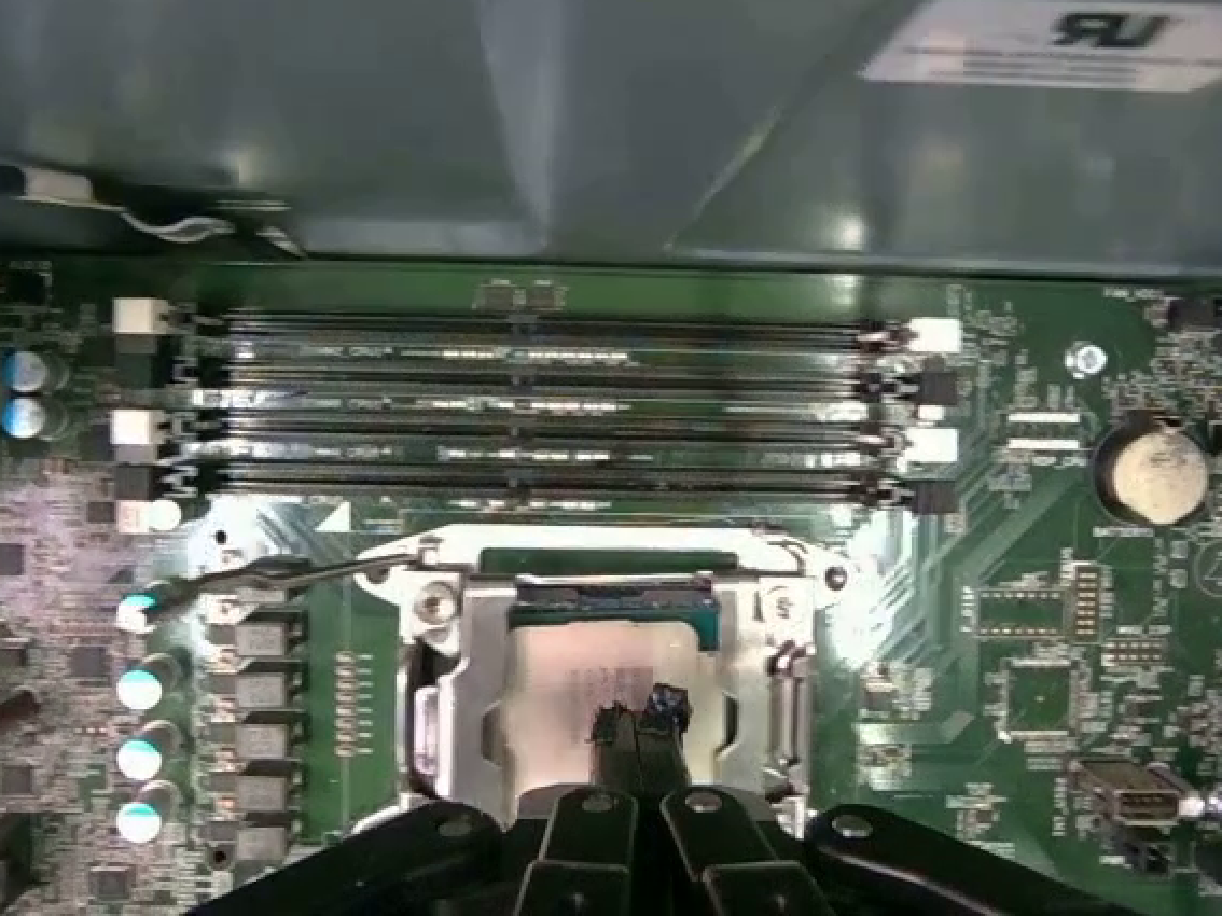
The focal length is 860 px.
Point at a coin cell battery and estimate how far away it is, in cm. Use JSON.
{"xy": [1149, 470], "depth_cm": 17.5}
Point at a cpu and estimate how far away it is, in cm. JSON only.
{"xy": [552, 660], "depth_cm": 16.9}
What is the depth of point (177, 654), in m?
0.175
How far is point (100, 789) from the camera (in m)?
0.175
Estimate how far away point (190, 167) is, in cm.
12.2
